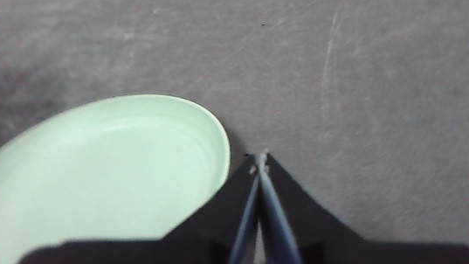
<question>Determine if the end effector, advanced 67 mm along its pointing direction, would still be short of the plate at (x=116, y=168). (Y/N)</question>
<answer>Y</answer>
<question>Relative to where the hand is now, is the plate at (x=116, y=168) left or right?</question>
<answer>left</answer>
